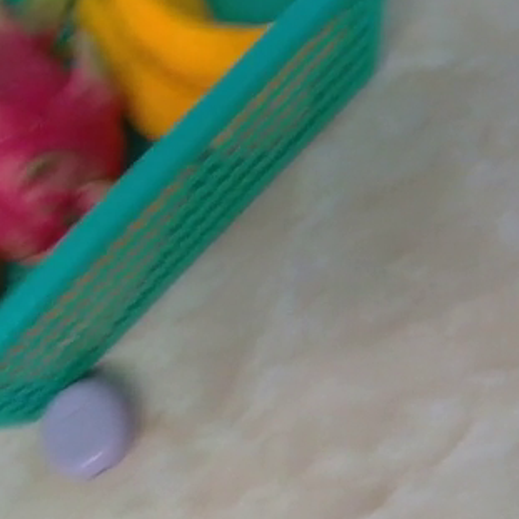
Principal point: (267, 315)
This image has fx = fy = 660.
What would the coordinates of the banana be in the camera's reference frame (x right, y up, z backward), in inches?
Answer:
(-2.3, 6.2, -13.3)
